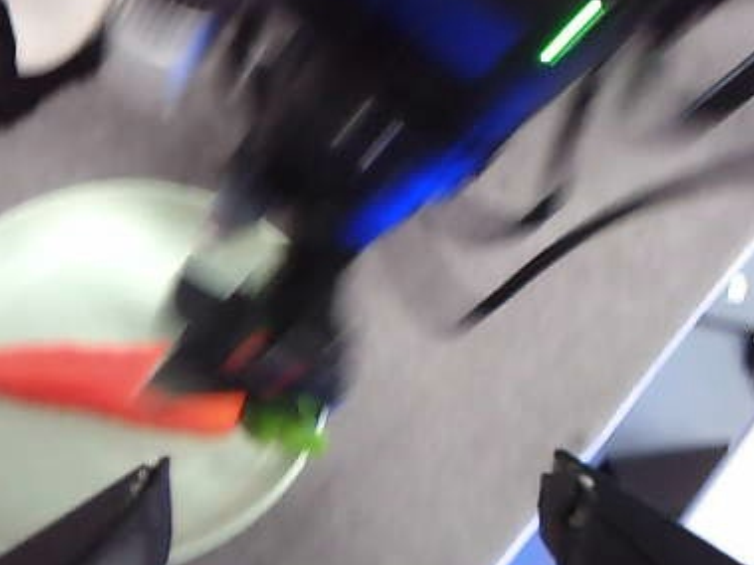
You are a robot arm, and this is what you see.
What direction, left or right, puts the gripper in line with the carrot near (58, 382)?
left
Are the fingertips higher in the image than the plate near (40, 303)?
no
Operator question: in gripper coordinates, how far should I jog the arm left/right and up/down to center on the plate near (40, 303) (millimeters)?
157 to the left / 84 down
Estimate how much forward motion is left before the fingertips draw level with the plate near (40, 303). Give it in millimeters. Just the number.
300
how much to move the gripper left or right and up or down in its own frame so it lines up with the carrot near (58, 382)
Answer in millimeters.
135 to the left / 104 down
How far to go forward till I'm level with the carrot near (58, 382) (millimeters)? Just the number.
252
